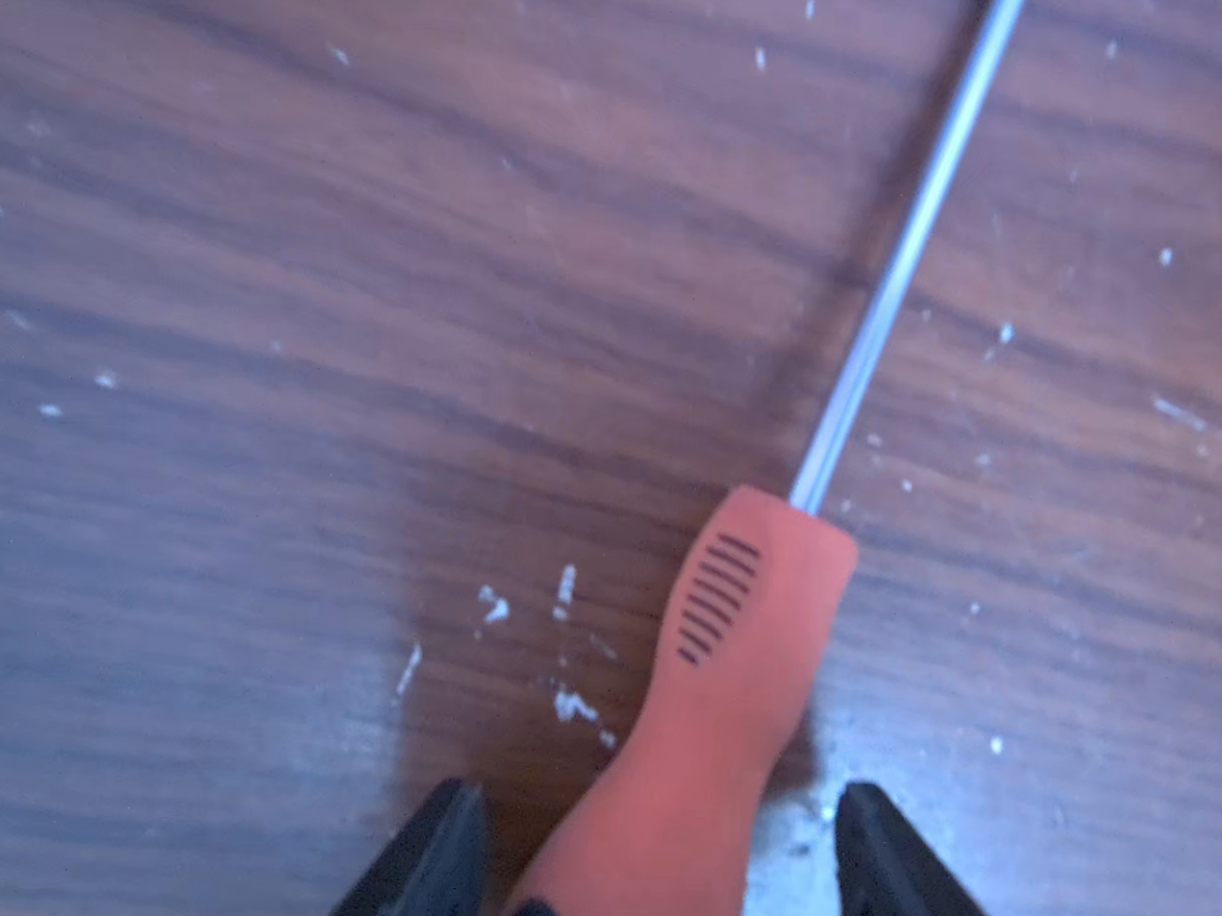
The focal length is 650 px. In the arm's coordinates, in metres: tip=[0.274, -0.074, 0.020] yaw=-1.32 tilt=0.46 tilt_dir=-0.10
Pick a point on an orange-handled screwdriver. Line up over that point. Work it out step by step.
Orange-handled screwdriver: pixel (727, 659)
Where the gripper would land: (651, 790)
Error right in the picture ~ 0.006 m
Error up in the picture ~ 0.024 m
Picture right, in the arm's axes = (cos(yaw), sin(yaw)) = (cos(-1.32), sin(-1.32)) = (0.248, -0.969)
Picture up, in the arm's axes = (-sin(yaw), cos(yaw)) = (0.969, 0.248)
Move = error right * picture right + error up * picture up = 0.006 * (0.248, -0.969) + 0.024 * (0.969, 0.248) = (0.025, 0.000) m
Target = tip + move = (0.274, -0.074) + (0.025, 0.000) = (0.299, -0.074) m
Distance to move = sqrt(0.025**2 + 0.000**2) = 0.025 m
Lined up before the move (within 0.02 m)? 0.025 >= 0.02, so no
